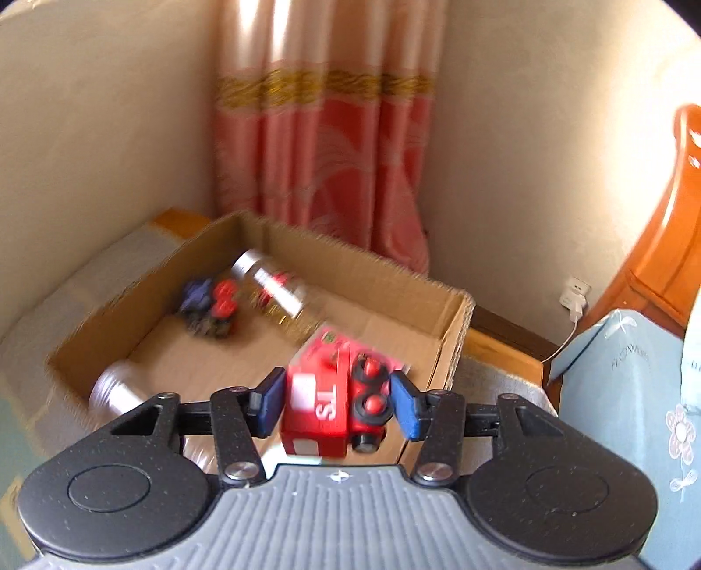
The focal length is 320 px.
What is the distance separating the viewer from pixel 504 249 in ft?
3.01

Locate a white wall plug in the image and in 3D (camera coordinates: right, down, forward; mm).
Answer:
(575, 295), at (756, -17, 846)

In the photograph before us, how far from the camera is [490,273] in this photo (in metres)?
0.99

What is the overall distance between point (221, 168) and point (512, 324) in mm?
1045

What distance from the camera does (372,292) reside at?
314mm

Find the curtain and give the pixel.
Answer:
[323, 145]

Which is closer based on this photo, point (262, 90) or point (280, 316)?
point (280, 316)

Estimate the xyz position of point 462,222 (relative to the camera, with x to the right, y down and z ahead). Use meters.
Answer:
(0.381, -0.242, 0.933)

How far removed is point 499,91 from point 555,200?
13.44 inches

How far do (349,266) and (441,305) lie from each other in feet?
0.31

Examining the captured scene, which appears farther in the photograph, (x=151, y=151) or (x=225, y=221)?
(x=151, y=151)

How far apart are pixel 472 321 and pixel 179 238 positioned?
39.58 inches

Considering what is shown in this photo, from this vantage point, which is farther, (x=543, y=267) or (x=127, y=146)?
(x=543, y=267)

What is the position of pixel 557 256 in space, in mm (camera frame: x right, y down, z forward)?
(672, -136, 834)

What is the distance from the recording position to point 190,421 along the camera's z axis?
8.6cm

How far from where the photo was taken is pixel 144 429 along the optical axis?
7.4 cm

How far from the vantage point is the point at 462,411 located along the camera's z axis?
0.08m

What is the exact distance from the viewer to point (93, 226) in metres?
0.34

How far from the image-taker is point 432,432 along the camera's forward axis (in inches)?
2.84
